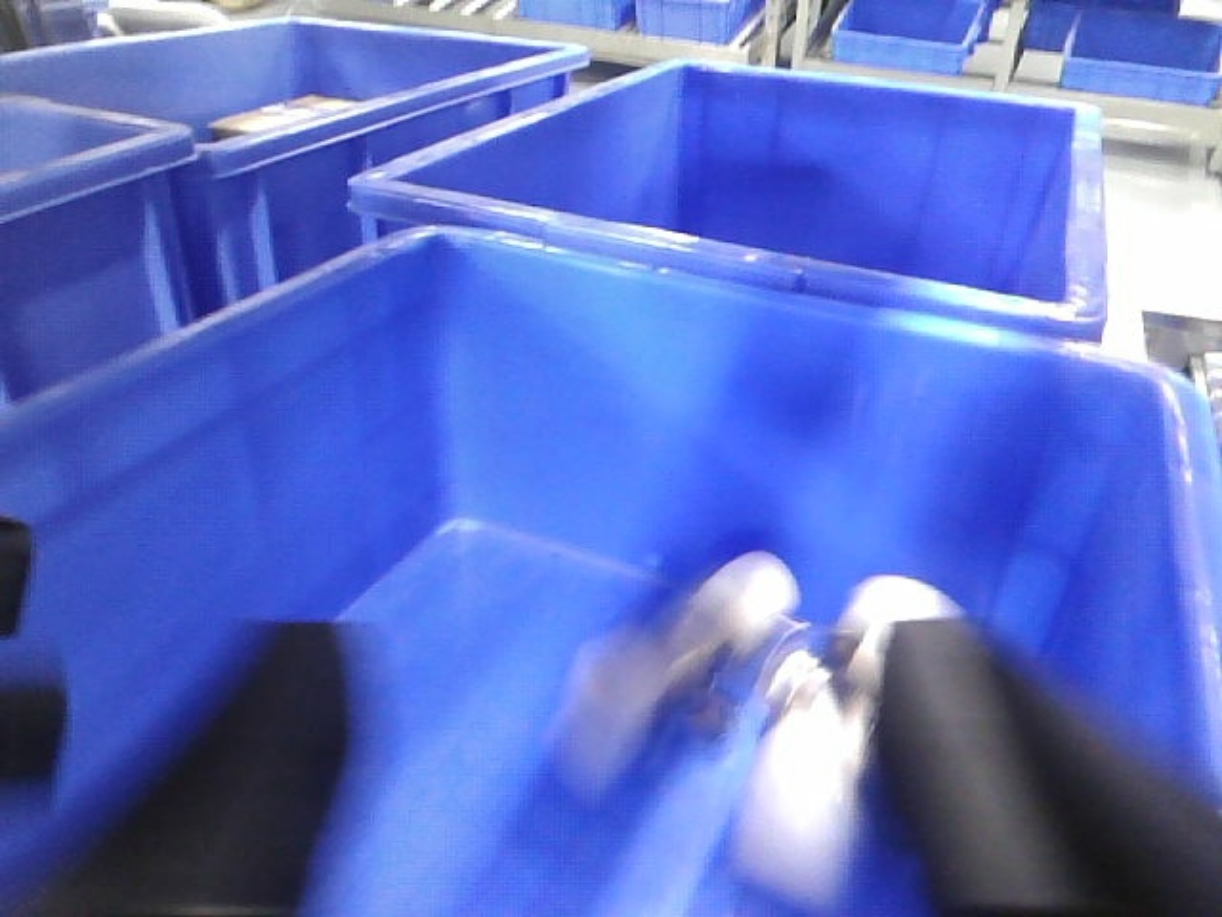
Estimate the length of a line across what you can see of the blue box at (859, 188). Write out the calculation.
Actual size: about 34.0 cm
Edge pixels: (488, 129), (1103, 227)
Size in the image = sqrt((1103 - 488)^2 + (227 - 129)^2) = 623 px
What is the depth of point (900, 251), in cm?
82.9
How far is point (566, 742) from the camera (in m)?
0.383
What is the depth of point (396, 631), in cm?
43.9
